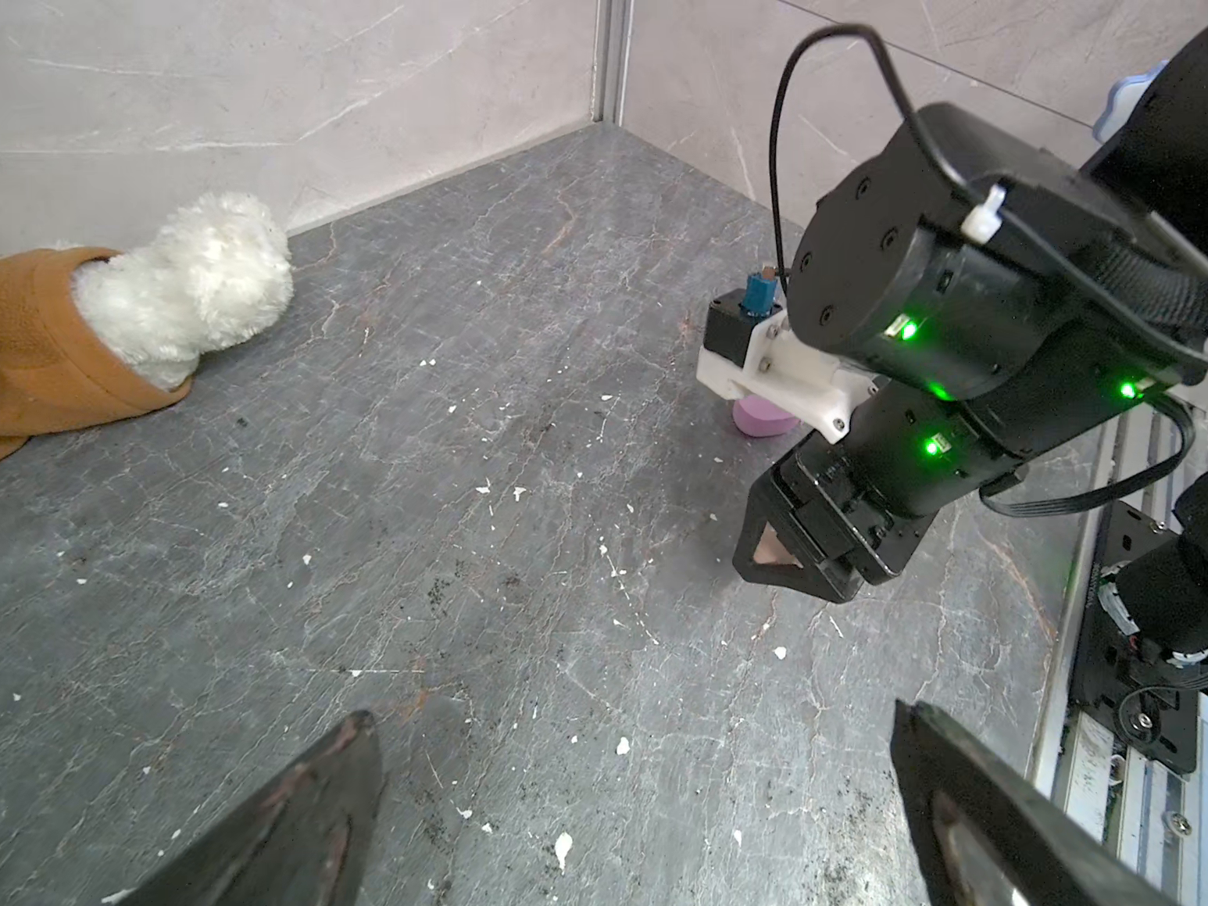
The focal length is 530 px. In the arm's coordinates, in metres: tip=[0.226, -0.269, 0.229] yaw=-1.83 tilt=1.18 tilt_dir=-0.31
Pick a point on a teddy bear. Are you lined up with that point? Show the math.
Teddy bear: pixel (48, 340)
Where the gripper would land, going straight down: (585, 862)
Gap right in the image: about -0.316 m
Gap up in the image: about 0.212 m
Image right, in the arm's axes = (cos(yaw), sin(yaw)) = (cos(-1.83), sin(-1.83)) = (-0.256, -0.967)
Image up, in the arm's axes = (-sin(yaw), cos(yaw)) = (0.967, -0.256)
Move = gap right * image right + gap up * image up = -0.316 * (-0.256, -0.967) + 0.212 * (0.967, -0.256) = (0.286, 0.251) m
Target = tip + move = (0.226, -0.269) + (0.286, 0.251) = (0.512, -0.018) m
Distance to move = sqrt(0.286^2 + 0.251^2) = 0.381 m
Lined up (within 0.02 m)? 0.381 >= 0.02, so no
